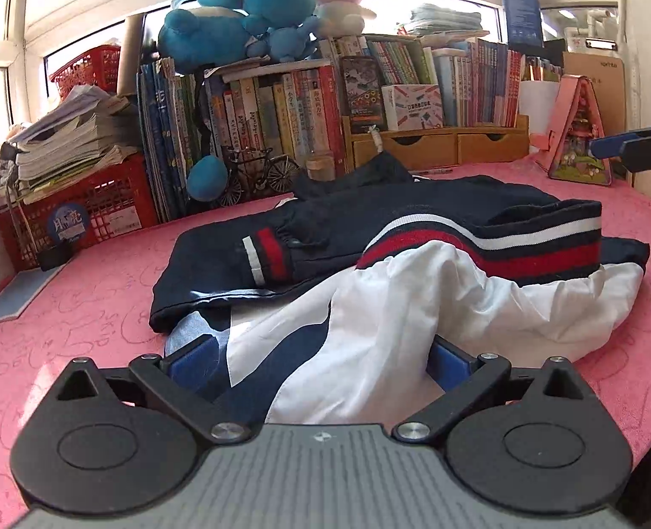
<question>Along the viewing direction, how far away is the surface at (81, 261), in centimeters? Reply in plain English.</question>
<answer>Somewhere near 43.0 cm.</answer>
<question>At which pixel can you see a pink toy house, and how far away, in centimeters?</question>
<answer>(578, 143), 49.4 cm</answer>
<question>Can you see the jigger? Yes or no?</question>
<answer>No</answer>
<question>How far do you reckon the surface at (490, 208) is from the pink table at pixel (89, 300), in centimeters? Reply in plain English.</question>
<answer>They're about 50.5 cm apart.</answer>
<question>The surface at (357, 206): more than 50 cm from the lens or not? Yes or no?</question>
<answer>No</answer>
